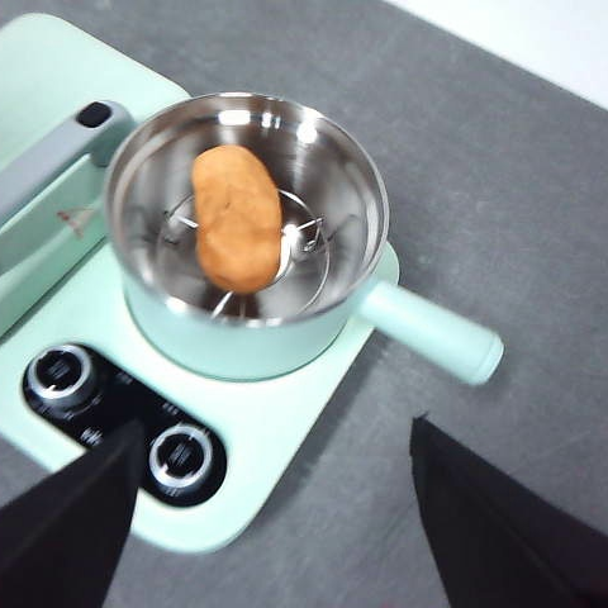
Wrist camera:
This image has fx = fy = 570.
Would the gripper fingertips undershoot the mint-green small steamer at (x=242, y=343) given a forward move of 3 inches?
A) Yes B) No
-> A
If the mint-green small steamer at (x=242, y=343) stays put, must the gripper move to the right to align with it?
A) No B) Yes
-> A
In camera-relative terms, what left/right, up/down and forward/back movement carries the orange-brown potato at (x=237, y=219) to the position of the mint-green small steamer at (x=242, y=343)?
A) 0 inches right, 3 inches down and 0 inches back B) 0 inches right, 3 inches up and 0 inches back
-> A
